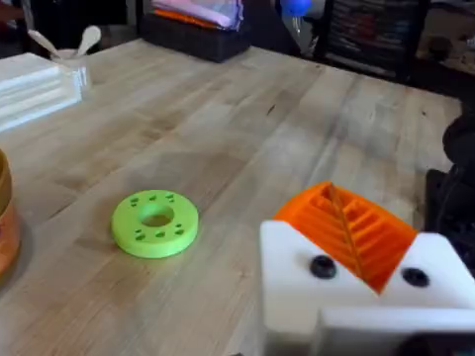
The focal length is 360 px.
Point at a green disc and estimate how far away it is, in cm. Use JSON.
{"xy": [155, 216], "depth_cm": 40.9}
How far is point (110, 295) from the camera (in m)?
0.332
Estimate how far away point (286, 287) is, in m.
0.110
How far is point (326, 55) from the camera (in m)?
2.328
